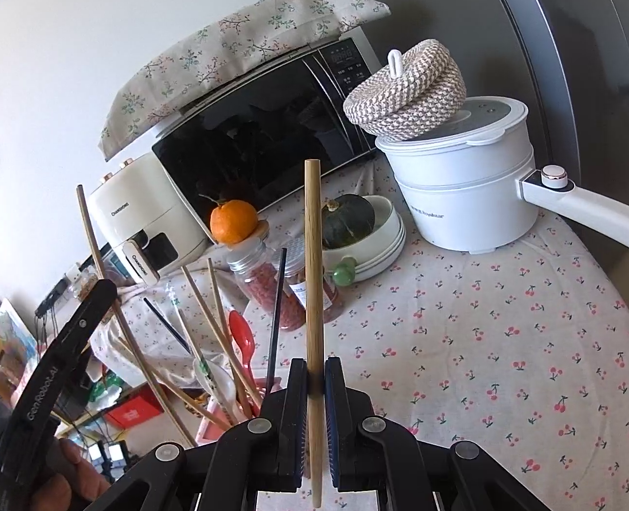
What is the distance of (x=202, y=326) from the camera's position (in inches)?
26.65

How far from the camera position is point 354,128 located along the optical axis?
0.566 metres

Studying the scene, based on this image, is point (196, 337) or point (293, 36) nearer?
point (293, 36)

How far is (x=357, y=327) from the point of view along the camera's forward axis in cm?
39.8

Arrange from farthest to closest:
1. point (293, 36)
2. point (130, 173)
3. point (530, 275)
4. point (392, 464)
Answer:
point (130, 173) → point (293, 36) → point (530, 275) → point (392, 464)

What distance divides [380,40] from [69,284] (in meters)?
1.314

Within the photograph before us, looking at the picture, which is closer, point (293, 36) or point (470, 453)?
point (470, 453)

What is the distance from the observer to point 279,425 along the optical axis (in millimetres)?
75

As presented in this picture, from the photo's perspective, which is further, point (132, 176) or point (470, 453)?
point (132, 176)

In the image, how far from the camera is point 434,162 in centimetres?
32.7

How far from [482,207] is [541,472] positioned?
1.003ft

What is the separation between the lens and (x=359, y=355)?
35.8cm

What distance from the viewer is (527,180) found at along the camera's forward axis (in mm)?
292

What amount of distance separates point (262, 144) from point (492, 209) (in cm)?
41.8

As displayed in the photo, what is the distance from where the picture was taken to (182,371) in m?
0.697

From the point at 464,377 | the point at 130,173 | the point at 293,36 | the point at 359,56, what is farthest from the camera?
the point at 130,173

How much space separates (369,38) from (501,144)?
25.80 inches

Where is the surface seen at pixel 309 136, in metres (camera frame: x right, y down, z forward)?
(-0.011, -0.237, 0.561)

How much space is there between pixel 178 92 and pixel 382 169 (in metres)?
0.457

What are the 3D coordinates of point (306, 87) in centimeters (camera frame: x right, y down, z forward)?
(-1.5, -32.4, 51.3)

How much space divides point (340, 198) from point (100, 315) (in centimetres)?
39.5

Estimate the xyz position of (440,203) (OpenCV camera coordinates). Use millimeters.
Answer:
(163, -70, 364)

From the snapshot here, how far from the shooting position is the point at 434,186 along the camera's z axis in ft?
1.156
